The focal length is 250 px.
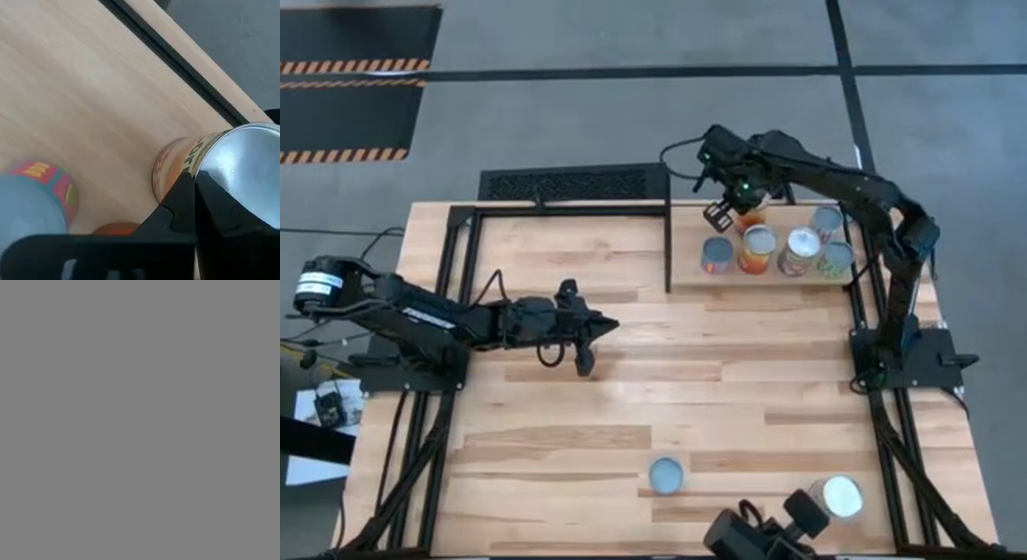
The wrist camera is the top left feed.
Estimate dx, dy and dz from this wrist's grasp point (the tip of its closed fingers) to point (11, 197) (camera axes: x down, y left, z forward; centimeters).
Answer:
(1.0, 8.5, 2.6)

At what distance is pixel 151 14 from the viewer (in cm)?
20.3

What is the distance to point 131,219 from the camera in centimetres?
19.8

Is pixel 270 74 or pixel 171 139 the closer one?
pixel 171 139

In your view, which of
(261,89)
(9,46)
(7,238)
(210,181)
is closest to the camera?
(210,181)

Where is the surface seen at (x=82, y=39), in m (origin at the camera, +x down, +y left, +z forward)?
(-0.072, 0.040, 0.184)

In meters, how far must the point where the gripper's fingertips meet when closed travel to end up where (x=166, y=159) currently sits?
0.060

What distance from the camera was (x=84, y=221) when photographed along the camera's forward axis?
195mm

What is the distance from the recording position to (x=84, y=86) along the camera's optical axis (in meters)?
0.187

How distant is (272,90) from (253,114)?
77.8cm

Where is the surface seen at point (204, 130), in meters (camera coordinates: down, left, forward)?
(-0.008, -0.051, 0.198)

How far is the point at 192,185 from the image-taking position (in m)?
0.089

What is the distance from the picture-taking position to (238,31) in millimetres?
846

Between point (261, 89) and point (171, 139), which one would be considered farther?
point (261, 89)

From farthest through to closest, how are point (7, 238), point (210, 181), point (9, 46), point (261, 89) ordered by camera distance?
1. point (261, 89)
2. point (9, 46)
3. point (7, 238)
4. point (210, 181)

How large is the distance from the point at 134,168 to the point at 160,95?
0.059 meters

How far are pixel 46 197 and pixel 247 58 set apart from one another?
897mm

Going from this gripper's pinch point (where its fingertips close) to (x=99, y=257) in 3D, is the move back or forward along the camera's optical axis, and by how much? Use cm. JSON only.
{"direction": "back", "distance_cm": 7.2}

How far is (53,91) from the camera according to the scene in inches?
7.30

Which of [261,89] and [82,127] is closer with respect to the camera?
[82,127]

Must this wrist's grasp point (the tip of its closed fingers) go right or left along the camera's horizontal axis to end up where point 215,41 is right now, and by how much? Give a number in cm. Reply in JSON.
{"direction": "right", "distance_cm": 23.9}

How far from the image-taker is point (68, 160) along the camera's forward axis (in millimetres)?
190

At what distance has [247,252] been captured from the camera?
0.156 ft

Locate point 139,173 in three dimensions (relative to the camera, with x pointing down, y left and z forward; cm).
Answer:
(2.6, 0.0, 19.5)

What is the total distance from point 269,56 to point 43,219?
956mm
